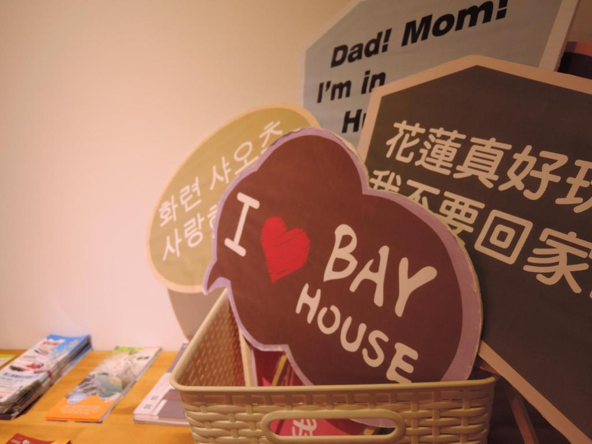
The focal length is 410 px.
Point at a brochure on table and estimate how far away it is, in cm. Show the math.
Location: (104, 385)
Endpoints: (50, 419), (158, 347)
Size in the image = sqrt((158 - 50)^2 + (419 - 347)^2) = 130 px
Real size: about 18.3 cm
Depth = focal length * real size / size in the image = 410 * 18.3 / 130 = 57.7 cm
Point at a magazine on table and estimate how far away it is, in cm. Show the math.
Location: (163, 400)
Endpoints: (154, 423), (185, 341)
Size in the image = sqrt((185 - 154)^2 + (423 - 341)^2) = 88 px
Real size: about 11.1 cm
Depth = focal length * real size / size in the image = 410 * 11.1 / 88 = 51.7 cm
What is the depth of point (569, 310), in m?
0.29
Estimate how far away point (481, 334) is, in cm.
31.2
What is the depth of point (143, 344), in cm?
66.3
